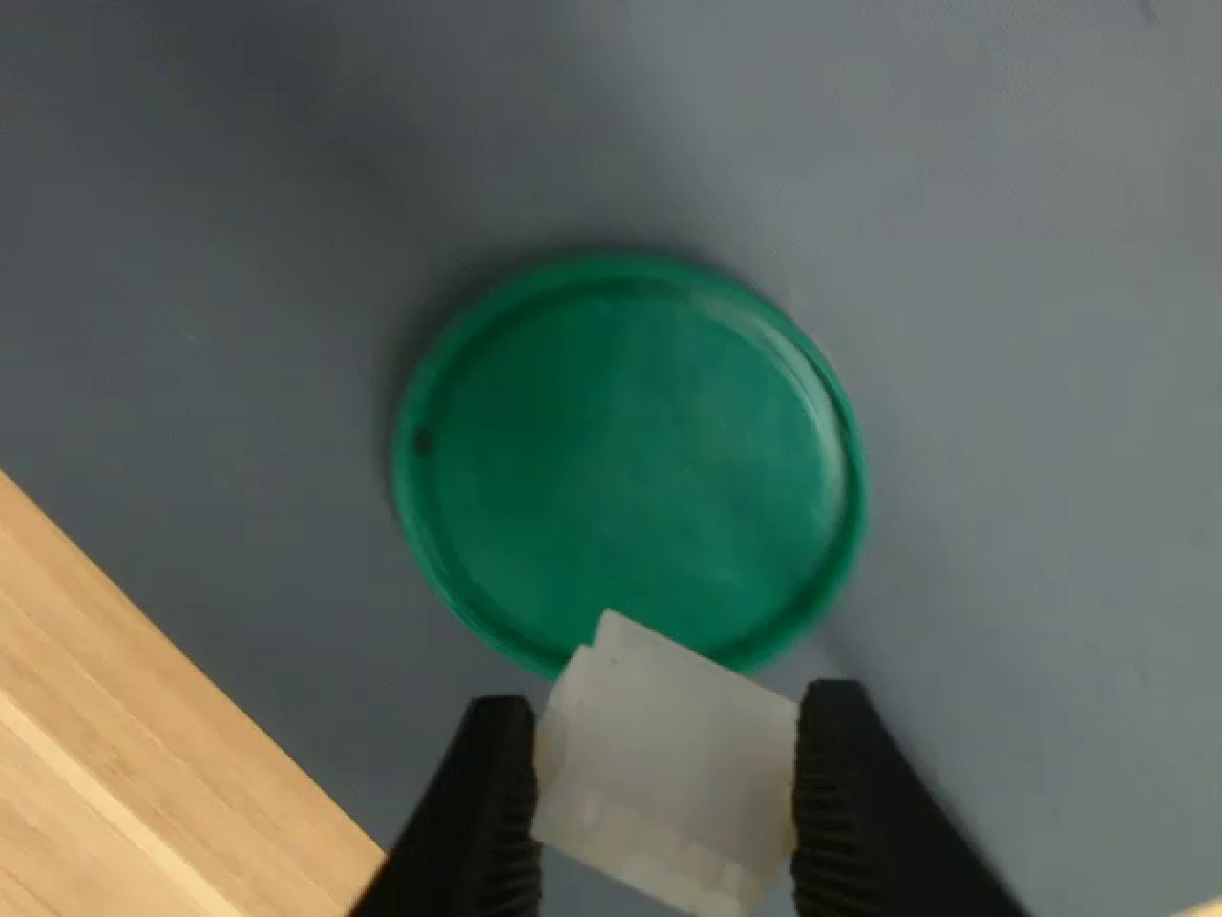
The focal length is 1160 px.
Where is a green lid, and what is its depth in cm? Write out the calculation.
Location: (625, 438)
Opposite edges: (393, 470), (861, 455)
Apparent span = sqrt((861 - 393)**2 + (470 - 455)**2) = 468 px
True span ~ 8.9 cm
Distance from the camera = focal length * true span / apparent span = 1160 * 8.9 / 468 = 22.1 cm
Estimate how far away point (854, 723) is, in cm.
15.5
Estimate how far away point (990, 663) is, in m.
0.239
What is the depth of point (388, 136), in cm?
19.9
